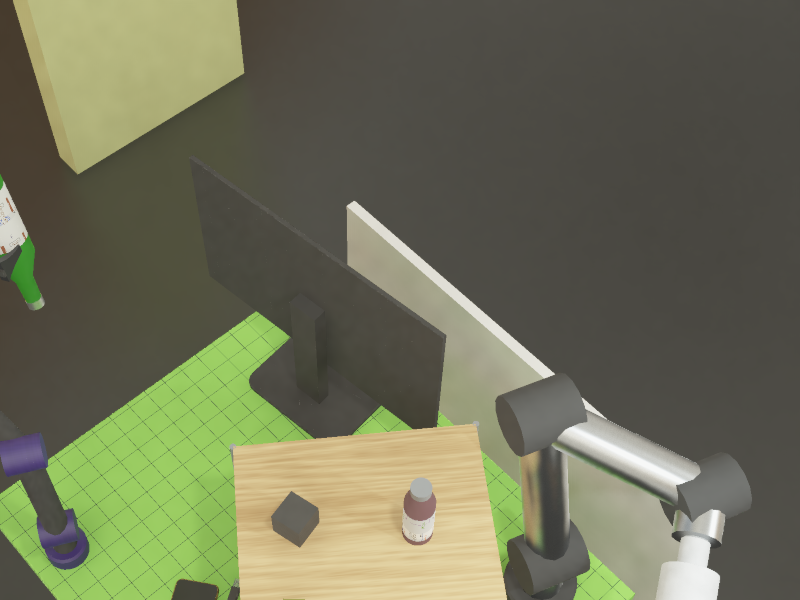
Report the depth value at the bottle at [419, 512]. I need it in meters.
Answer: 1.68
Need the closer of the block at [295, 519] and the monitor at [318, 320] to the camera.
Answer: block
ok so the spot at [161, 280] and the spot at [520, 543], which one is further away from the camera in this shot
Answer: spot at [161, 280]
distance from camera to the spot at [117, 392], in meters?
Answer: 3.23
Which of the spot at [33, 440] and the spot at [401, 415] is the camera farther from?
Answer: spot at [401, 415]
What's the z-distance of the spot at [94, 412] from the camera, in meters?
Answer: 3.19
